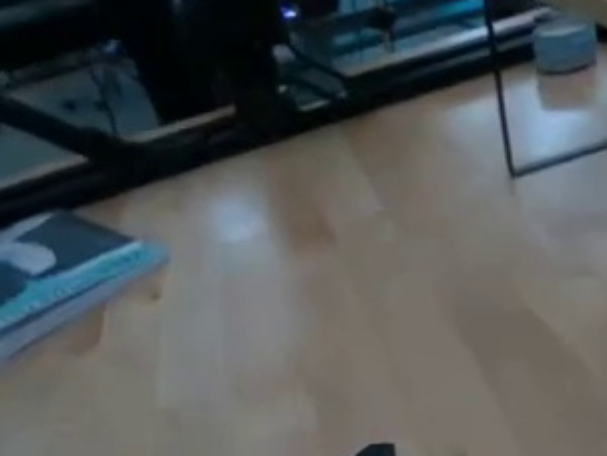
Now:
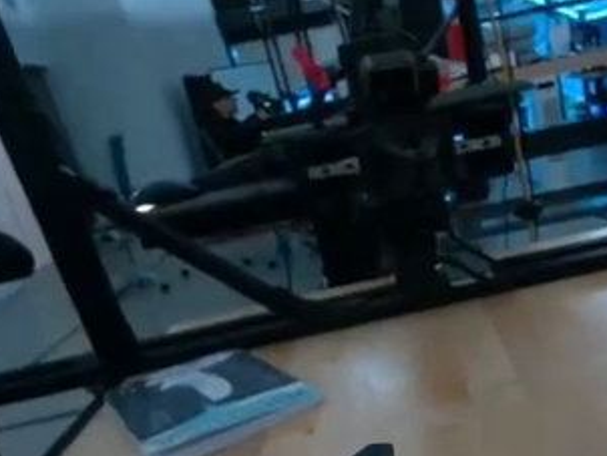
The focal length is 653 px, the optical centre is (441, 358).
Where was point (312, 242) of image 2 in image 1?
[135, 74]
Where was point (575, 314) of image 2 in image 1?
[443, 132]
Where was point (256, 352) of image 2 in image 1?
[80, 211]
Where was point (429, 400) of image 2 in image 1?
[289, 247]
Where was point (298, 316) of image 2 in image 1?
[122, 163]
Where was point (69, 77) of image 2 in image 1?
out of view
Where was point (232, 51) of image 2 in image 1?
out of view
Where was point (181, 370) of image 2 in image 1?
out of view
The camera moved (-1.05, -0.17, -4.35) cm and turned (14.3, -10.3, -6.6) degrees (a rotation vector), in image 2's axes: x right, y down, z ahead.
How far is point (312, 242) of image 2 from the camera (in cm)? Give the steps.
Same point in image 1: (135, 74)
Lens distortion: small
With the camera's turn undone = (135, 74) rotated by (-14.3, 10.3, 6.6) degrees = (306, 241)
Disparity in x = 306 - 312 = -6 px, too small to triangulate
Estimated depth ≈ 118.9 cm
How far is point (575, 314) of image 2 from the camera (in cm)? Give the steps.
Same point in image 1: (443, 132)
Lens distortion: small
With the camera's turn undone = (443, 132) rotated by (-14.3, 10.3, 6.6) degrees = (575, 309)
Disparity in y = 309 - 314 = -5 px, too small to triangulate
Estimated depth ≈ 66.0 cm
